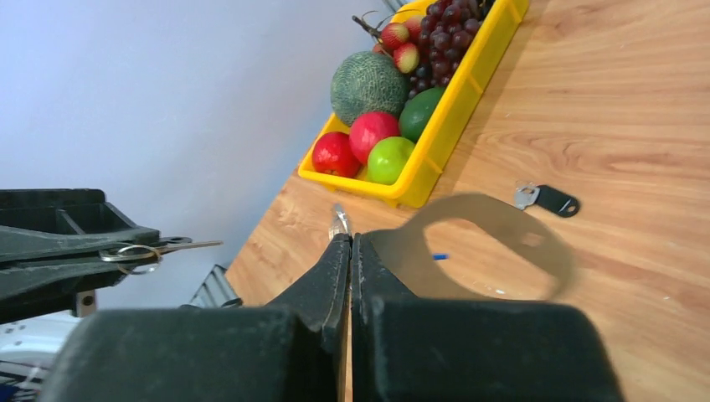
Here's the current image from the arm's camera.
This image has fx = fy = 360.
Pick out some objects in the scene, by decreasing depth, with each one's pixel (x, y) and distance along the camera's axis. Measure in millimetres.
red apple: [332, 153], 541 mm
green melon: [367, 81], 502 mm
red apple: [369, 128], 484 mm
green avocado: [417, 112], 449 mm
yellow plastic basket: [461, 96], 442 mm
green apple: [387, 160], 428 mm
black key fob: [563, 204], 322 mm

